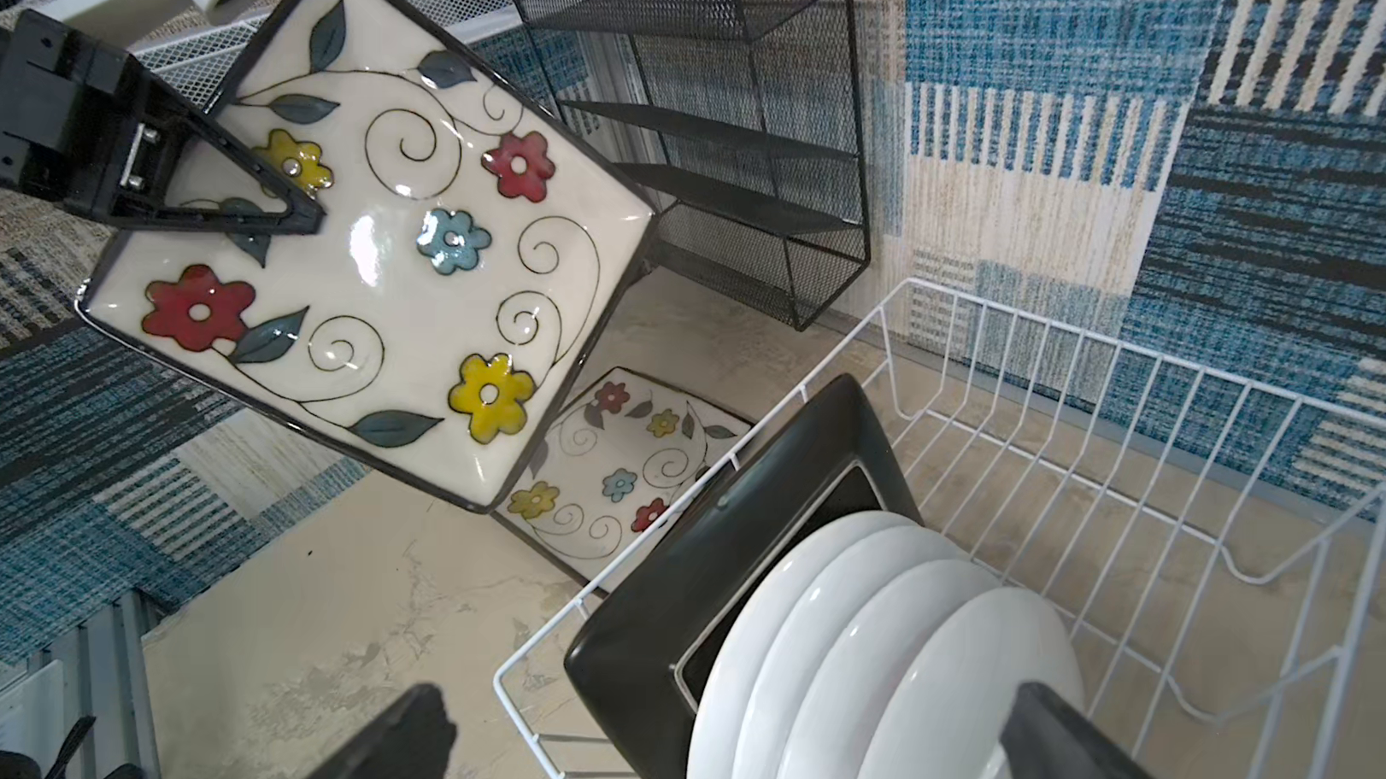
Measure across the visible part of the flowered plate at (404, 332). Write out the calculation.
Actual size ≈ 21.4 cm
Opposite edges: (275, 417), (503, 81)
Size in the image = √((503 − 275)² + (417 − 81)²) = 406 px
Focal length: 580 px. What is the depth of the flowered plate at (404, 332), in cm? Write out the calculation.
Depth = focal length × actual size ÷ size in the image = 580 × 21.4 ÷ 406 = 30.6 cm
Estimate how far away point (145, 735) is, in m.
0.486
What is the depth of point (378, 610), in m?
0.529
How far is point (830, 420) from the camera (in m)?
0.303
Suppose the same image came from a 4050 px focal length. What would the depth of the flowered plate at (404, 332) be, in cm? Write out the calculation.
Depth = focal length × actual size ÷ size in the image = 4050 × 21.4 ÷ 406 = 213.5 cm
